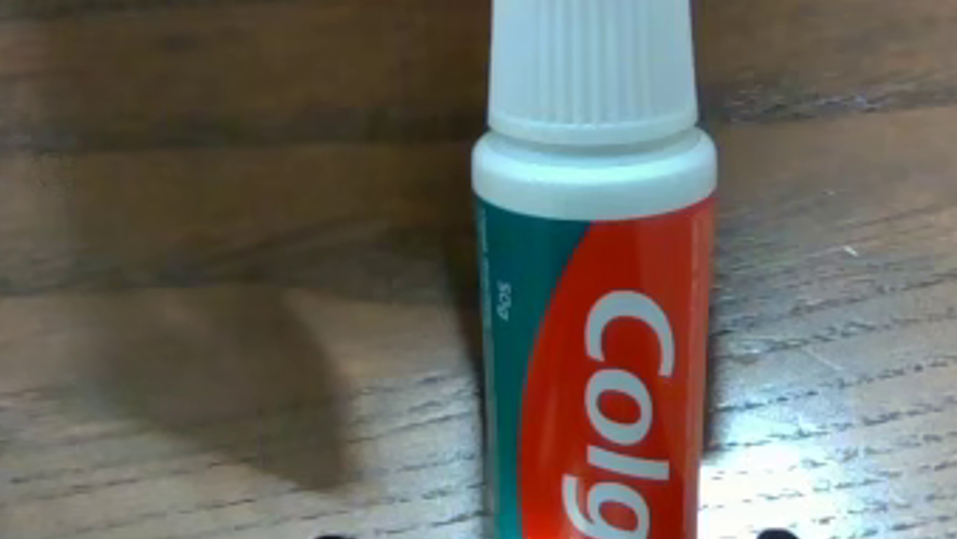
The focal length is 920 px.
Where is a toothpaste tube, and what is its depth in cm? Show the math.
Position in the image: (594, 159)
Edge pixels: (486, 335), (704, 335)
Span in pixels = 704 - 486 = 218 px
Real span ~ 1.9 cm
Depth = focal length * real span / span in pixels = 920 * 1.9 / 218 = 8.0 cm
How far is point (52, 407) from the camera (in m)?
0.101
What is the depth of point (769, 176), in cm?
9.6
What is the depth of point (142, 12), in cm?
8.8
